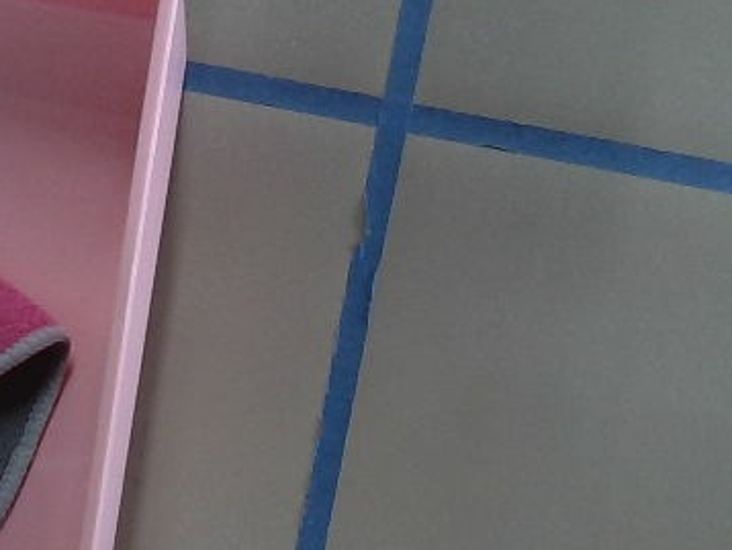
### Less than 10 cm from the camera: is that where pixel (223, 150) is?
no

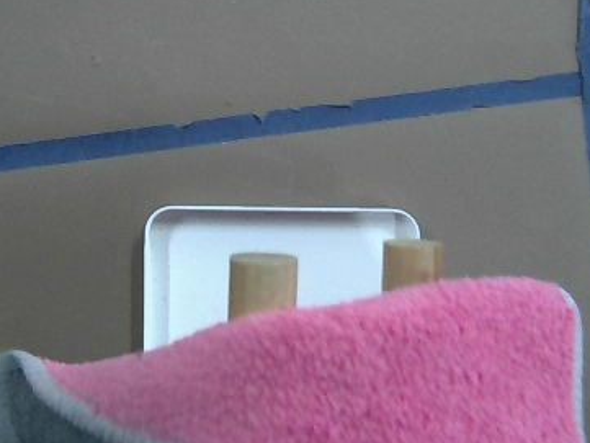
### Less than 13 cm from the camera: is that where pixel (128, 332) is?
no

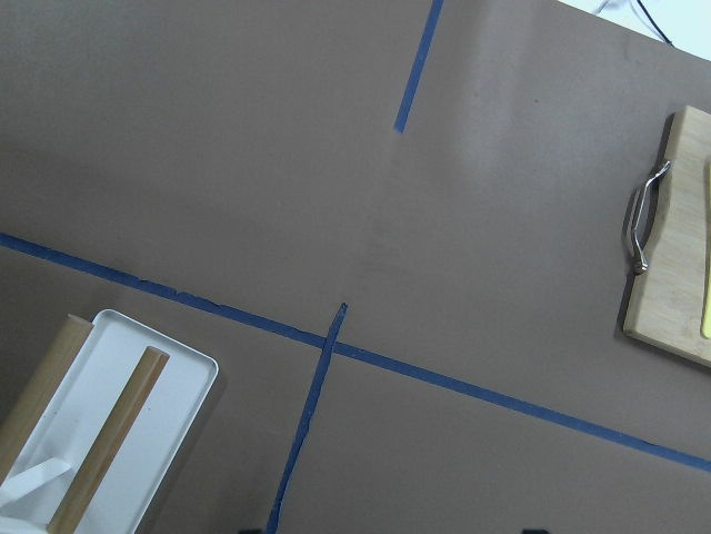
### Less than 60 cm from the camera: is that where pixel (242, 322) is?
yes

